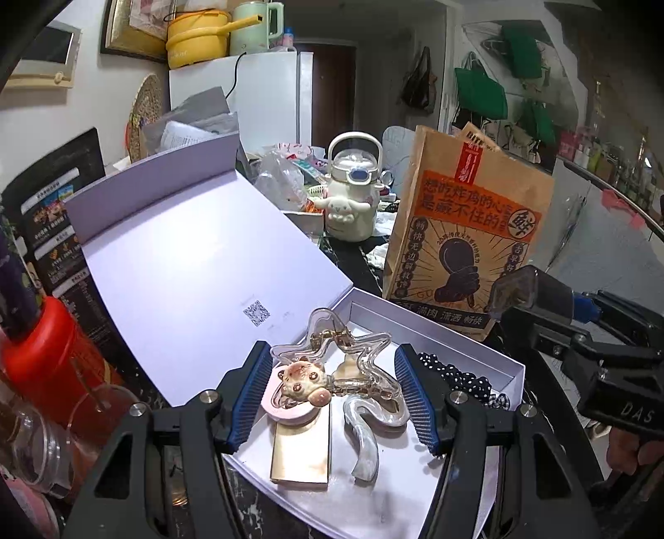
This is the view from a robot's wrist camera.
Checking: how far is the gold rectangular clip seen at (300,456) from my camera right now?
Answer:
16.1 cm
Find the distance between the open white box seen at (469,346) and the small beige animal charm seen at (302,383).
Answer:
21.7 cm
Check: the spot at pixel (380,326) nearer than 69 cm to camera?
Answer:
yes
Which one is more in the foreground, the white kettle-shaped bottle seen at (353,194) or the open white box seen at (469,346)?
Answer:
the open white box
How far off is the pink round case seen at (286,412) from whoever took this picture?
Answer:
17.0 cm
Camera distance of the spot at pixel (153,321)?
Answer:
17.3 cm
